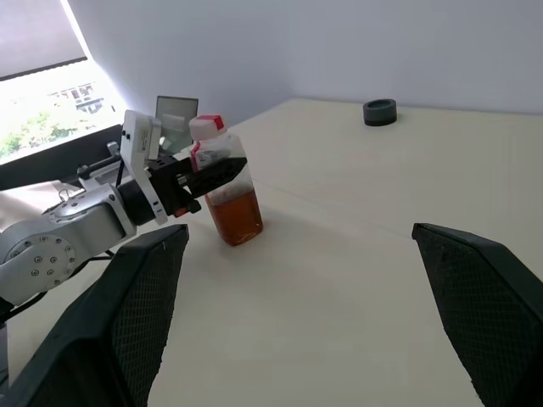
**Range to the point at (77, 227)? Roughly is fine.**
0.32 meters

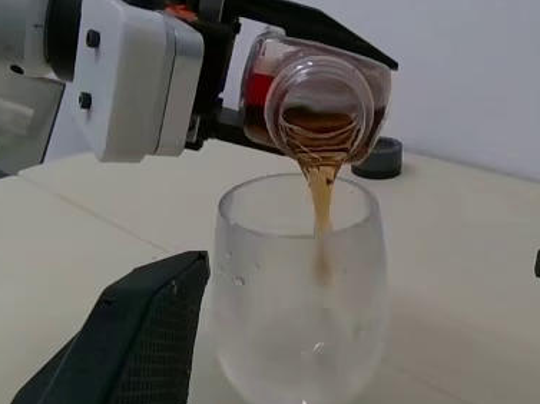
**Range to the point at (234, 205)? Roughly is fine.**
0.21 meters

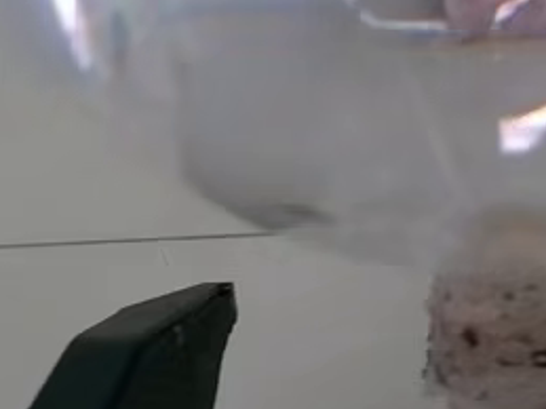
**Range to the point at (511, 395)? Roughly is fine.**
0.10 meters

